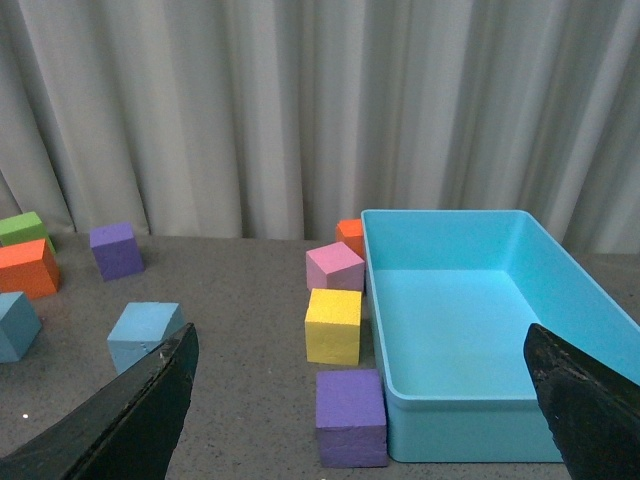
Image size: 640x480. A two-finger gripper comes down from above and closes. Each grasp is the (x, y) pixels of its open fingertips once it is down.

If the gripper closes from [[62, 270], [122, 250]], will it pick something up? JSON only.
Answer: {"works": false, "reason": "finger_hits_object"}

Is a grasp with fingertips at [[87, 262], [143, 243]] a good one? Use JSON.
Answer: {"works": true}

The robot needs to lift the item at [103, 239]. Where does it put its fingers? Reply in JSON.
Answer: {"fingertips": [[88, 257], [143, 243]]}

